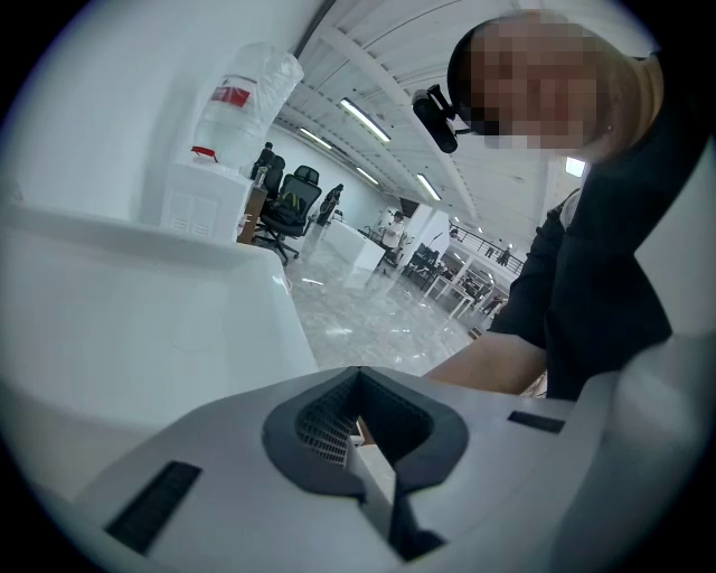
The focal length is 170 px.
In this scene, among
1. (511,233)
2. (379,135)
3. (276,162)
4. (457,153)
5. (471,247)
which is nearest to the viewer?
(276,162)

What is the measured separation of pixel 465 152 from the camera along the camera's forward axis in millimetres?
2222

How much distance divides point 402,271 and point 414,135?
3.661 metres

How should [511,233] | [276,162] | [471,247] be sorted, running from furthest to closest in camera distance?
[471,247] → [511,233] → [276,162]

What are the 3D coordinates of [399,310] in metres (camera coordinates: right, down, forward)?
(0.691, 0.397, 2.839)

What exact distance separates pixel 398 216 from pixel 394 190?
163.2 centimetres

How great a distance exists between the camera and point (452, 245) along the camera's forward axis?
509.9 centimetres

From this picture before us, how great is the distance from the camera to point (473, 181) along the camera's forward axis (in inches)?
115.34

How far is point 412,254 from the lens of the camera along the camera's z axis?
5.130 metres

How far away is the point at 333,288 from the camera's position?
91.15 inches

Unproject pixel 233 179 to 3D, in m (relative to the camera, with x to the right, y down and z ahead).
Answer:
(-0.401, -0.343, 0.410)

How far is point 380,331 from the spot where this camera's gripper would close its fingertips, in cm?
199.7

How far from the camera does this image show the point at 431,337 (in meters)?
2.572

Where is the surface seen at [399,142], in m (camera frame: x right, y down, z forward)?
(0.926, -3.326, 3.138)

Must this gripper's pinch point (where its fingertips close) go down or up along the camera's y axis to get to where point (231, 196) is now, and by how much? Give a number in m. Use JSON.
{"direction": "up", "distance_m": 0.349}

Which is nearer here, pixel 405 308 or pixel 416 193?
pixel 405 308

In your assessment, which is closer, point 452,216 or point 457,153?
point 457,153

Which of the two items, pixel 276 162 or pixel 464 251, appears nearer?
pixel 276 162

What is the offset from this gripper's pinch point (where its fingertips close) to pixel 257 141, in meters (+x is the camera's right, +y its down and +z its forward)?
(-0.361, -0.561, 0.317)

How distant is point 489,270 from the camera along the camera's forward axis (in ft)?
14.630

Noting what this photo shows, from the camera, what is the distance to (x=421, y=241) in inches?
197.96

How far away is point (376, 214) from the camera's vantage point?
17.929ft

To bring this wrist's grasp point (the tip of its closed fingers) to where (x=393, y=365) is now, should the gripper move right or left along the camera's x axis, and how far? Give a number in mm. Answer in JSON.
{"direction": "right", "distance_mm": 338}

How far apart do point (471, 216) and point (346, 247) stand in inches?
148.10

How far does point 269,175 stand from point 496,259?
5.943 m

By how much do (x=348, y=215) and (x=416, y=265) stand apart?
272.8 cm

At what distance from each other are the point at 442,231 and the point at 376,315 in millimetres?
4251
